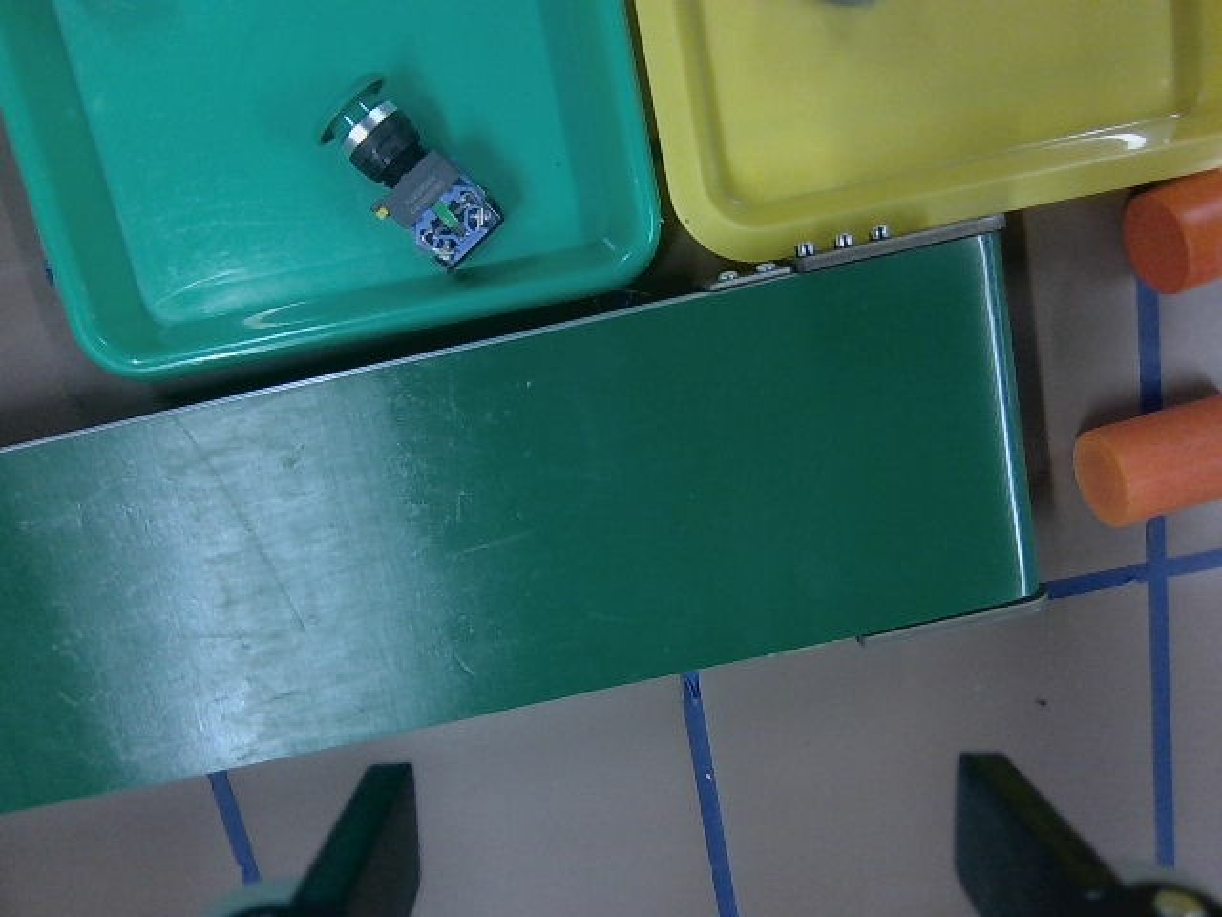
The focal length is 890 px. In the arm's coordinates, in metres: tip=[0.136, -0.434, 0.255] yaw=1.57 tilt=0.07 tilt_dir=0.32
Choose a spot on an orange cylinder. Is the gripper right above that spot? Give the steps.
Orange cylinder: pixel (1173, 220)
Going straight down, the gripper lands at: (635, 520)
Error right in the image ≈ 0.227 m
Error up in the image ≈ 0.114 m
Image right, in the arm's axes = (cos(yaw), sin(yaw)) = (cos(1.57), sin(1.57)) = (0.001, 1.000)
Image up, in the arm's axes = (-sin(yaw), cos(yaw)) = (-1.000, 0.001)
Move = error right × image right + error up × image up = 0.227 × (0.001, 1.000) + 0.114 × (-1.000, 0.001) = (-0.114, 0.227) m
Target = tip + move = (0.136, -0.434) + (-0.114, 0.227) = (0.022, -0.207) m
Distance to move = √((-0.114)² + 0.227²) = 0.254 m
Lined up (within 0.02 m)? 0.254 ≥ 0.02, so no
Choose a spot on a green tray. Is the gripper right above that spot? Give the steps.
Green tray: pixel (210, 237)
Going straight down, the gripper lands at: (635, 520)
Error right in the image ≈ -0.181 m
Error up in the image ≈ 0.117 m
Image right, in the arm's axes = (cos(yaw), sin(yaw)) = (cos(1.57), sin(1.57)) = (0.001, 1.000)
Image up, in the arm's axes = (-sin(yaw), cos(yaw)) = (-1.000, 0.001)
Move = error right × image right + error up × image up = -0.181 × (0.001, 1.000) + 0.117 × (-1.000, 0.001) = (-0.117, -0.181) m
Target = tip + move = (0.136, -0.434) + (-0.117, -0.181) = (0.019, -0.615) m
Distance to move = √((-0.117)² + (-0.181)²) = 0.216 m
Lined up (within 0.02 m)? 0.216 ≥ 0.02, so no
